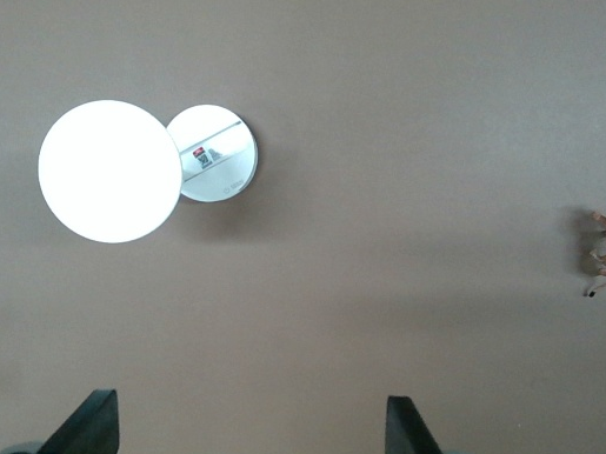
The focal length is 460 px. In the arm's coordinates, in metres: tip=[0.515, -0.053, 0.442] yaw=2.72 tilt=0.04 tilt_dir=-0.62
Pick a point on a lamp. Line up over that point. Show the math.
Lamp: pixel (114, 171)
Spot straight below the gripper: (285, 269)
Error right in the picture ≈ -0.133 m
Error up in the picture ≈ 0.113 m
Picture right, in the arm's axes = (cos(yaw), sin(yaw)) = (cos(2.72), sin(2.72)) = (-0.912, 0.409)
Picture up, in the arm's axes = (-sin(yaw), cos(yaw)) = (-0.409, -0.912)
Move = error right × picture right + error up × picture up = -0.133 × (-0.912, 0.409) + 0.113 × (-0.409, -0.912) = (0.075, -0.157) m
Goal = tip + move = (0.515, -0.053) + (0.075, -0.157) = (0.590, -0.210) m
Length of the move = √(0.075² + (-0.157)²) = 0.174 m
Lined up before the move (within 0.02 m)? 0.174 ≥ 0.02, so no
